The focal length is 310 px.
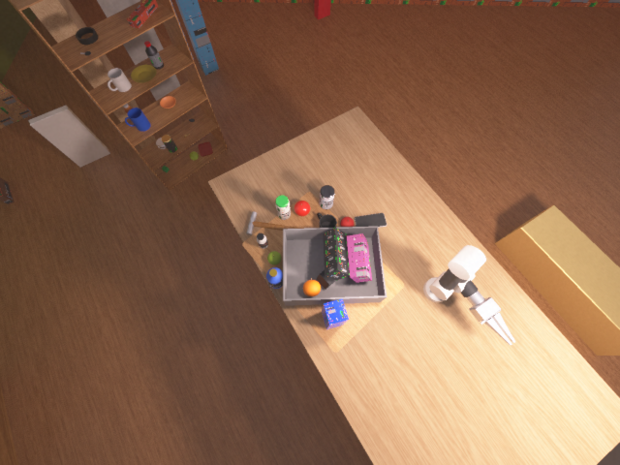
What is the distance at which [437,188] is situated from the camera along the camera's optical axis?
2.419m

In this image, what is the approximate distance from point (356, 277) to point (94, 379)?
1.828m

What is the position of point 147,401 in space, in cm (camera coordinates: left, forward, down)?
(97.9, 185.4, 102.0)

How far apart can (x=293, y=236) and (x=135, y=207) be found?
1613mm

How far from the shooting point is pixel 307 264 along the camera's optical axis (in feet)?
4.452

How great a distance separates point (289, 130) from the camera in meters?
2.633

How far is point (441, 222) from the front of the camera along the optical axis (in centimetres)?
144.0

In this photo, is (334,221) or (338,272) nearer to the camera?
(338,272)

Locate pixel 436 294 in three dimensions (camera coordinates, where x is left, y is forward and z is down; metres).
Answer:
(-0.507, 1.233, 0.247)

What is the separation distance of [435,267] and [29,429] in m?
2.450

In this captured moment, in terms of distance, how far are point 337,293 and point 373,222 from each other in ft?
1.225

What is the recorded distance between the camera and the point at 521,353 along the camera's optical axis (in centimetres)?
122.4

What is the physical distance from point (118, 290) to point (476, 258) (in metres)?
2.184

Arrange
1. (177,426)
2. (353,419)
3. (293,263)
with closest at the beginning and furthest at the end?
1. (353,419)
2. (293,263)
3. (177,426)

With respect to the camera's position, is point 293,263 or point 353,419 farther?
point 293,263

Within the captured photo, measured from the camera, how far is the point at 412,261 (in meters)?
1.368

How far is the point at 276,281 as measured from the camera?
122.3cm

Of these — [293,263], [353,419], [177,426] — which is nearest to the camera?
[353,419]

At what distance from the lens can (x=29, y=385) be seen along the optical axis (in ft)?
6.188

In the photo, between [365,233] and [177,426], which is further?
[177,426]

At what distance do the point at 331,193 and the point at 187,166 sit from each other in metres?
1.609

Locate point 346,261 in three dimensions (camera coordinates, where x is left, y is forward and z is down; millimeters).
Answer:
(-143, 1210, 112)

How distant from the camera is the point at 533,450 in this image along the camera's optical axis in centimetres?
110.0
